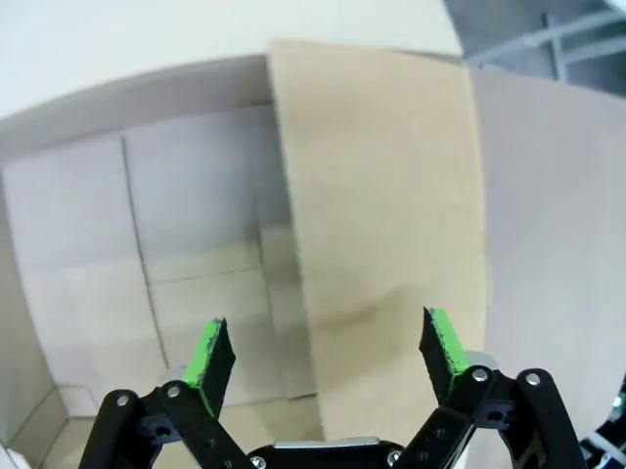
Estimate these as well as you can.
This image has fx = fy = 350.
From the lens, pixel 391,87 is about 17cm away.
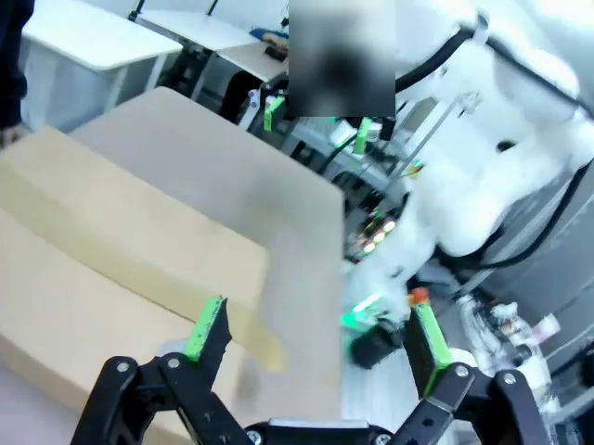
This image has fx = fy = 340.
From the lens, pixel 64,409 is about 24cm away.
